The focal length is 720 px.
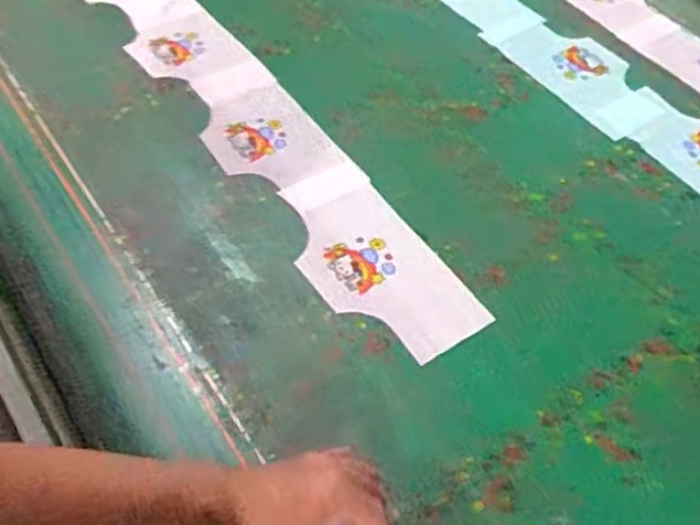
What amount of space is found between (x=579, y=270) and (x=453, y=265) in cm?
15.4

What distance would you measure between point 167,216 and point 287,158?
0.180m

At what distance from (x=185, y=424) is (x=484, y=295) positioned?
371 mm

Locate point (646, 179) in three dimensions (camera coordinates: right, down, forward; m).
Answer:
(0.414, -0.116, 0.984)

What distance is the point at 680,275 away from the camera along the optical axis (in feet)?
2.864

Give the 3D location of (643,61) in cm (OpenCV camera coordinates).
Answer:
(47.3, -32.4, 113.8)

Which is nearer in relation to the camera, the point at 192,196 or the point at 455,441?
the point at 455,441

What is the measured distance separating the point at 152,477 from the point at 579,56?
3.006 ft

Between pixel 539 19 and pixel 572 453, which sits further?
pixel 539 19

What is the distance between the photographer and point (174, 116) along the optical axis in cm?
102.3

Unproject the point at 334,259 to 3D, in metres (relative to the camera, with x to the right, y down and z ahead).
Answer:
(-0.019, -0.003, 0.870)

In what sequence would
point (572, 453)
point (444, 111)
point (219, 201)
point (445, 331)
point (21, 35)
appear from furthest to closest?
point (21, 35)
point (444, 111)
point (219, 201)
point (445, 331)
point (572, 453)

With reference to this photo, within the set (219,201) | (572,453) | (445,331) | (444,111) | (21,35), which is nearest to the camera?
(572,453)

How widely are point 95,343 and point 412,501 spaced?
39.3cm

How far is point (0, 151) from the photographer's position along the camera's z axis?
40.37 inches

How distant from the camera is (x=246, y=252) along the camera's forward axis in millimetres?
889

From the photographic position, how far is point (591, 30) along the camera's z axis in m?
1.182

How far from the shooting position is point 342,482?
0.557 m

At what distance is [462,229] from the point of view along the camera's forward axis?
919 mm

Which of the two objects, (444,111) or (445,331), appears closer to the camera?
(445,331)

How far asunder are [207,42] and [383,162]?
37.1 centimetres

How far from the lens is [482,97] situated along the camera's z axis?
1065 mm

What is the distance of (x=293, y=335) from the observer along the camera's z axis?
31.93 inches
